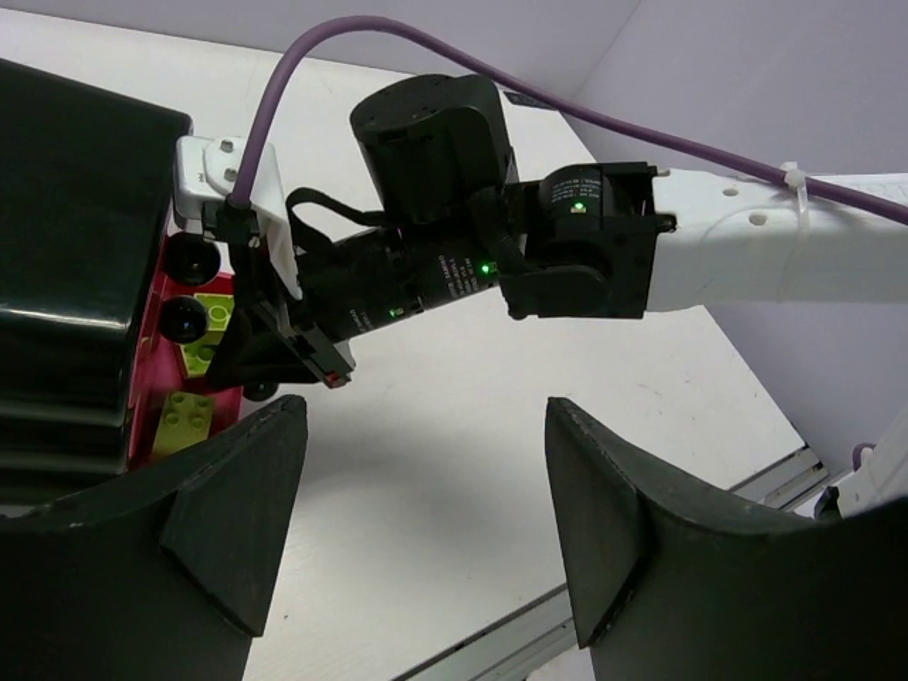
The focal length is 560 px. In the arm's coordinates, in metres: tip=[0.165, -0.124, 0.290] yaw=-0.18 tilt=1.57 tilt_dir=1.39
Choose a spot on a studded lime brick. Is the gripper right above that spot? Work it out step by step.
Studded lime brick: pixel (187, 412)
Where the gripper would land: (236, 627)
Error right in the picture ≈ -0.067 m
Error up in the picture ≈ 0.119 m
Picture right, in the arm's axes = (cos(yaw), sin(yaw)) = (cos(-0.18), sin(-0.18)) = (0.984, -0.179)
Picture up, in the arm's axes = (-sin(yaw), cos(yaw)) = (0.179, 0.984)
Move = error right × picture right + error up × picture up = -0.067 × (0.984, -0.179) + 0.119 × (0.179, 0.984) = (-0.045, 0.129) m
Target = tip + move = (0.165, -0.124) + (-0.045, 0.129) = (0.120, 0.005) m
Distance to move = √((-0.045)² + 0.129²) = 0.137 m
Lined up (within 0.02 m)? 0.137 ≥ 0.02, so no
